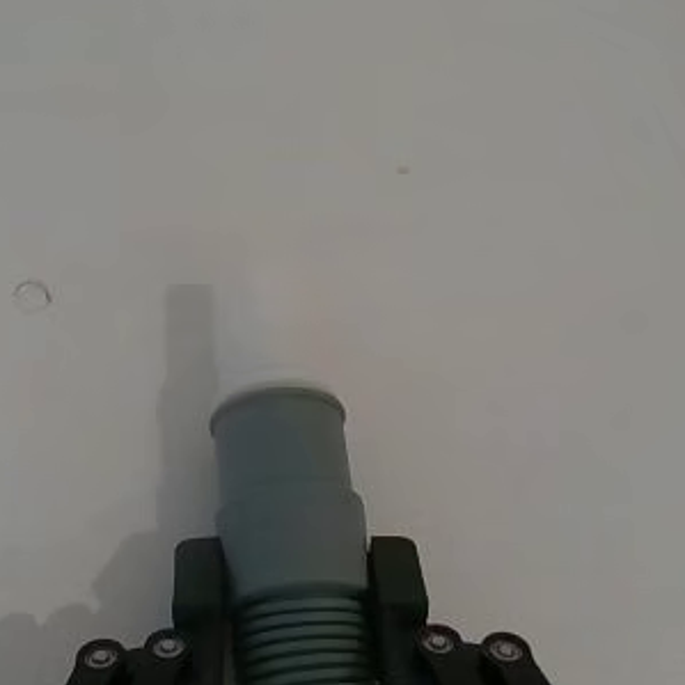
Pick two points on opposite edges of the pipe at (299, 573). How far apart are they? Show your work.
True size ≈ 2.4 cm
Opposite edges: (232, 580), (364, 567)
Apparent size = √((364 - 232)² + (580 - 567)²) = 133 px
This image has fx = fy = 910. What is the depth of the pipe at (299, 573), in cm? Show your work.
Depth = focal length · true size / apparent size = 910 · 2.4 / 133 = 16.4 cm
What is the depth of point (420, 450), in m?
0.198
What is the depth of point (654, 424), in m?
0.214
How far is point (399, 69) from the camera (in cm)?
24.2
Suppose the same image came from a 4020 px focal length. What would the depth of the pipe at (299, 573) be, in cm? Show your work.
Depth = focal length · true size / apparent size = 4020 · 2.4 / 133 = 72.5 cm
